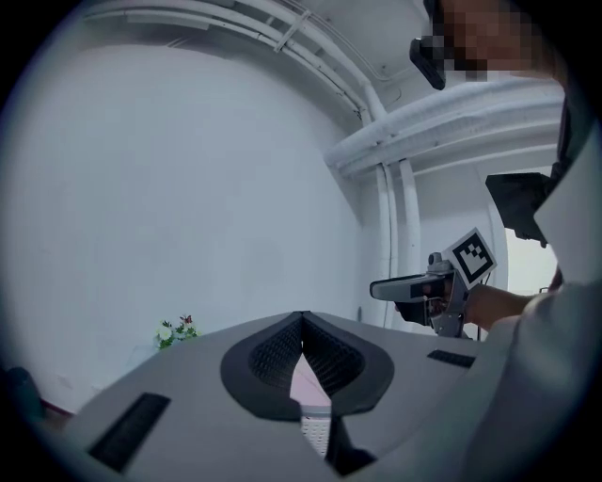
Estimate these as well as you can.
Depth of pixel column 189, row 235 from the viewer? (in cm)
49.8 centimetres
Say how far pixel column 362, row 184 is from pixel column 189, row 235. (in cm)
152.5 centimetres
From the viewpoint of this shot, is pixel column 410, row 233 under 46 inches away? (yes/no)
yes
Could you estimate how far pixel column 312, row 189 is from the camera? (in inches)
37.2 inches
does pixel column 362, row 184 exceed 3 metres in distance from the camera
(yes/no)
no
